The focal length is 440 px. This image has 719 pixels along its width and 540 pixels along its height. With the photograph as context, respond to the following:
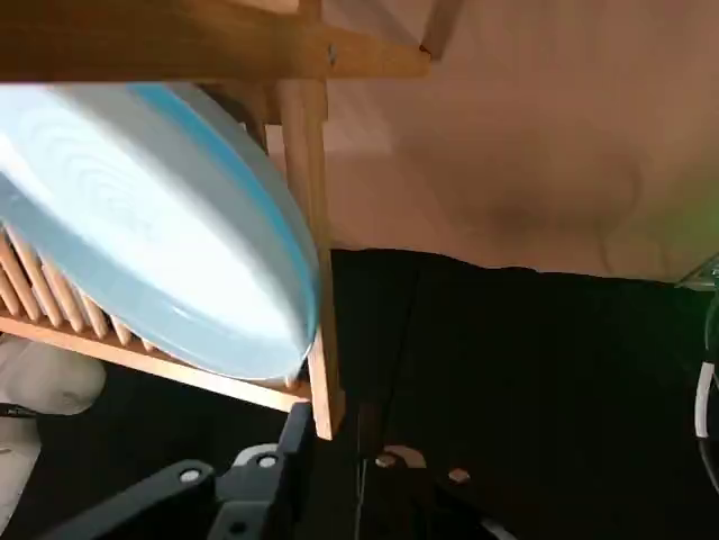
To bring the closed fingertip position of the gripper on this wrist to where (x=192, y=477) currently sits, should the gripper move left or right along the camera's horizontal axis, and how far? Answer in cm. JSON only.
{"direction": "left", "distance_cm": 3.2}

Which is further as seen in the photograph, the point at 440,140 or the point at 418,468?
the point at 440,140

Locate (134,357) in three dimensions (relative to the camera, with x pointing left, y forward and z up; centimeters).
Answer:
(16.4, 31.3, -6.2)

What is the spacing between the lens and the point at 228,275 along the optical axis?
0.631 feet

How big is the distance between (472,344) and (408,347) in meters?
0.104

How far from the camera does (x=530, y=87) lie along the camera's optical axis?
0.329 metres

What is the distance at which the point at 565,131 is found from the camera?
1.203 ft

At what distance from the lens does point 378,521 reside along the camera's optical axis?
3.12 inches

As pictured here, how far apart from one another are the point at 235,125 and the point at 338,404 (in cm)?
18.6

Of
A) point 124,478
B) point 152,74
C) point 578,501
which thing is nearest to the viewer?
point 152,74

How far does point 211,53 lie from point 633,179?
42.7cm

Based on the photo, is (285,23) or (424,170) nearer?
(285,23)

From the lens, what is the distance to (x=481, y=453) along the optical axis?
63.8cm

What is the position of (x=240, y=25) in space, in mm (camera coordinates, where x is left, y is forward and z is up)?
(29, 106, 61)

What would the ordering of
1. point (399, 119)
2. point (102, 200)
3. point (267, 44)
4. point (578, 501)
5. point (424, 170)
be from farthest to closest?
1. point (578, 501)
2. point (424, 170)
3. point (399, 119)
4. point (102, 200)
5. point (267, 44)

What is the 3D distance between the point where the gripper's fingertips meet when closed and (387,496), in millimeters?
67

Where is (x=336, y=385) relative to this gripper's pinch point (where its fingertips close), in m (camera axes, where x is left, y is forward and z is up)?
(0.007, 0.114, -0.016)

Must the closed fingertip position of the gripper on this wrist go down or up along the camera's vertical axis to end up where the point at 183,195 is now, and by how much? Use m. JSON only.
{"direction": "up", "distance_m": 0.080}

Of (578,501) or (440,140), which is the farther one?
(578,501)

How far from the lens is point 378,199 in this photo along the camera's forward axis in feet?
1.909

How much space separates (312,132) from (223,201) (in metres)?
0.052

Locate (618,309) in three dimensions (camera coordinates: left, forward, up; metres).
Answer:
(-0.381, 0.639, -0.056)

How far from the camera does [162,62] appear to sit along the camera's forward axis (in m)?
0.088

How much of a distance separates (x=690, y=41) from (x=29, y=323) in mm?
502

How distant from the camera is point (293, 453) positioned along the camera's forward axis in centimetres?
11.8

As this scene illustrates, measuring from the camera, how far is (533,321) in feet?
2.204

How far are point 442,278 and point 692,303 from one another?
0.357 meters
